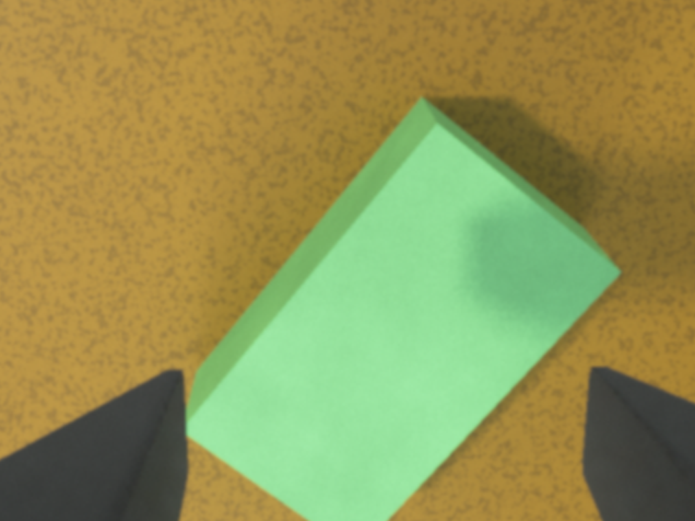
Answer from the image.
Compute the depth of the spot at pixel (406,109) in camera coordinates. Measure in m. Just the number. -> 0.289
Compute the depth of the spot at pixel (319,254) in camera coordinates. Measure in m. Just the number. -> 0.267
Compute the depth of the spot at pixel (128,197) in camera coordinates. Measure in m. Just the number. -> 0.294
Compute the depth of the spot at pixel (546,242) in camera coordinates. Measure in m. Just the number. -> 0.260
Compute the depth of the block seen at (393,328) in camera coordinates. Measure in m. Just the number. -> 0.265
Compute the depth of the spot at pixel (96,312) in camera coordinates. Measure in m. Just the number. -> 0.303
